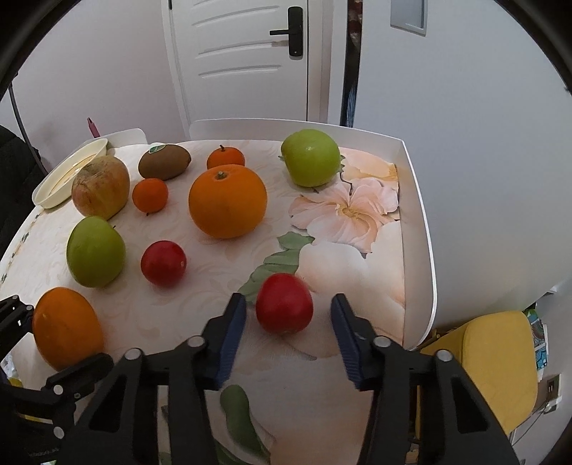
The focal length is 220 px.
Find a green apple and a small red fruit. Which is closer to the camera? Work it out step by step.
Green apple: pixel (312, 158), depth ≈ 16.5 cm
Small red fruit: pixel (285, 307), depth ≈ 10.2 cm
Depths: 10.2 < 16.5
Closer to the camera: small red fruit
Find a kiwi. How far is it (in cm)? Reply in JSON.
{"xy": [165, 162], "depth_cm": 19.6}
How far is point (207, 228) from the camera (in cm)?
14.4
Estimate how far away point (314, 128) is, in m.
0.212
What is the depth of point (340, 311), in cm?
9.9
